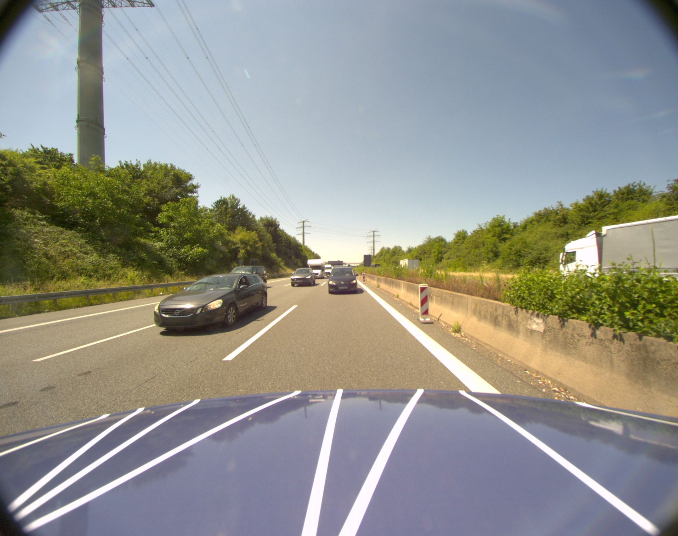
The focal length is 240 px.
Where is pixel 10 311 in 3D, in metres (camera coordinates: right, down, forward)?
(-12.96, 1.60, 9.36)

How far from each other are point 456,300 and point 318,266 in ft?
118

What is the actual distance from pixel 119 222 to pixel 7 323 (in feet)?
48.5

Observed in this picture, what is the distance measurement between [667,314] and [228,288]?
9961 millimetres

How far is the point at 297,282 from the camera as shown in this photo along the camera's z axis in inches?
811

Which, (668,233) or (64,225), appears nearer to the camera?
(668,233)

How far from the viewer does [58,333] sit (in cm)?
676

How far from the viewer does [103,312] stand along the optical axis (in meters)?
10.2

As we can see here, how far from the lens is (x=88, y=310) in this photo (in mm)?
11190

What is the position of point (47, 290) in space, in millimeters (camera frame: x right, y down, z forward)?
(-14782, 1002, 12026)

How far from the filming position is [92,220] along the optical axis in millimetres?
22624

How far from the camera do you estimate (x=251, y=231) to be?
44075 mm

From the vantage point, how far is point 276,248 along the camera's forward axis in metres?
66.1

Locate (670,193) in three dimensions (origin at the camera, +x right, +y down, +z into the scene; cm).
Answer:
(2784, -651, 2009)

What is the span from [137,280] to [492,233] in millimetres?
55553

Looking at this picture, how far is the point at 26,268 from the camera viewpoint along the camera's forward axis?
12679 mm

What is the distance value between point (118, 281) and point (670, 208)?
43.5 m

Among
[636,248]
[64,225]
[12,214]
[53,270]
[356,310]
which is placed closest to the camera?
[356,310]

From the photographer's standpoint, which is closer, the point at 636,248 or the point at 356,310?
the point at 356,310

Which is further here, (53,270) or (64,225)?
(64,225)

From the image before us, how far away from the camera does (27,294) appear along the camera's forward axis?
33.1 ft

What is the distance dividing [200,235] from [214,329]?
24653mm

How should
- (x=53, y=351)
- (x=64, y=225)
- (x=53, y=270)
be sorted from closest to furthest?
(x=53, y=351) → (x=53, y=270) → (x=64, y=225)
